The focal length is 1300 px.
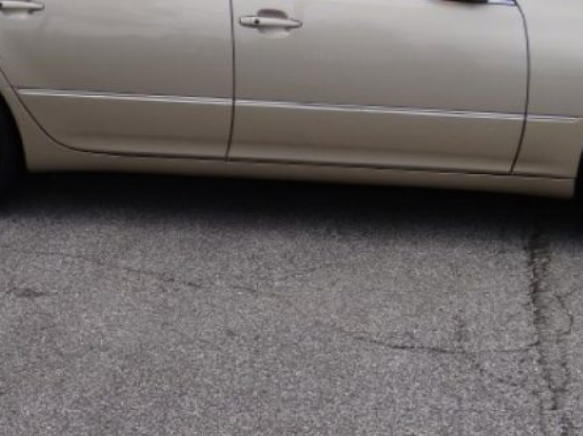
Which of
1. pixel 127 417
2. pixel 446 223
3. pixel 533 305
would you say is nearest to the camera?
pixel 127 417

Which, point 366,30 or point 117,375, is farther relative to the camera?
point 366,30

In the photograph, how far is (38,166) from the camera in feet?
18.3

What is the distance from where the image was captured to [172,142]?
5427mm

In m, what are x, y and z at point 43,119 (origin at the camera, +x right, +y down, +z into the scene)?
(-1.04, -0.41, 5.44)

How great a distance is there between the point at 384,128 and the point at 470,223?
29.5 inches

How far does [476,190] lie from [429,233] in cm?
28

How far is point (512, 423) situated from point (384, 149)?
68.9 inches

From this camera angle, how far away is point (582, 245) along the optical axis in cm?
547

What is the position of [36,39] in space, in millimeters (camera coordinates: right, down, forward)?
(-1058, -737, 5340)

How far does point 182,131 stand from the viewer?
17.7 ft

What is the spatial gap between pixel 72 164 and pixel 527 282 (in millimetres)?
1987

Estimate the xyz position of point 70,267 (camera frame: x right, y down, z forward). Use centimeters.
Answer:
(-86, 19, 507)

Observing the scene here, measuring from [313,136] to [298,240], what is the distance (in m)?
0.45

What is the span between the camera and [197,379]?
4.05 m

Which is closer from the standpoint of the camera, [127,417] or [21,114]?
[127,417]

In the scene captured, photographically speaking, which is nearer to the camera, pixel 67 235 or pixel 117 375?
pixel 117 375

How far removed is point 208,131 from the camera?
5361mm

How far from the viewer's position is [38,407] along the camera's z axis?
151 inches

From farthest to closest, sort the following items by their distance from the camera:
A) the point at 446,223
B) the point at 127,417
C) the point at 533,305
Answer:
the point at 446,223
the point at 533,305
the point at 127,417

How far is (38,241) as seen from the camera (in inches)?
212

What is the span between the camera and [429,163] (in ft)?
17.4

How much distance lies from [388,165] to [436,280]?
0.59 meters
